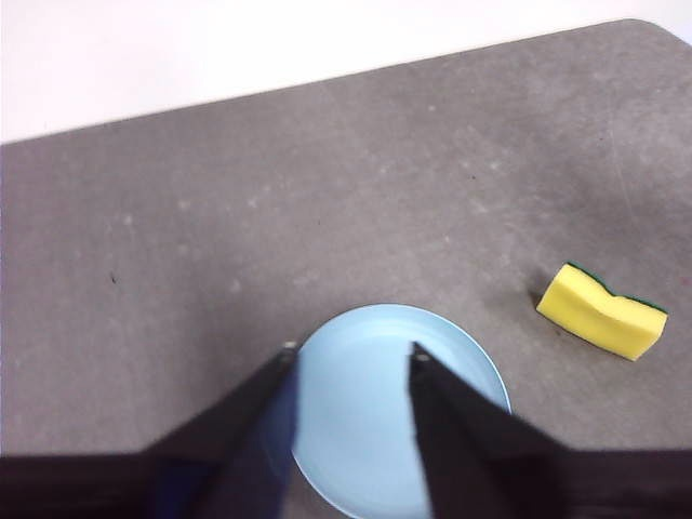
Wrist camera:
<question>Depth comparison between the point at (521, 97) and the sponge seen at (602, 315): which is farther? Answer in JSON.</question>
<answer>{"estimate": "point at (521, 97)"}</answer>
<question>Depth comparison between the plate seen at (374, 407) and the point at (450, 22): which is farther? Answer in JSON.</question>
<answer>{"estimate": "point at (450, 22)"}</answer>
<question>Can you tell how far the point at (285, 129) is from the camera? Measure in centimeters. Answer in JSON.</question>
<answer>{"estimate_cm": 72.0}</answer>
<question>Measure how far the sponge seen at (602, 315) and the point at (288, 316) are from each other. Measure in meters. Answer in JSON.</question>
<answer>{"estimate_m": 0.314}</answer>
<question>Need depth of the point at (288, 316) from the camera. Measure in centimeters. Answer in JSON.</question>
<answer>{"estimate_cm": 51.9}</answer>
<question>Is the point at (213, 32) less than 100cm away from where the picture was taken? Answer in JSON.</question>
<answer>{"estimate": true}</answer>
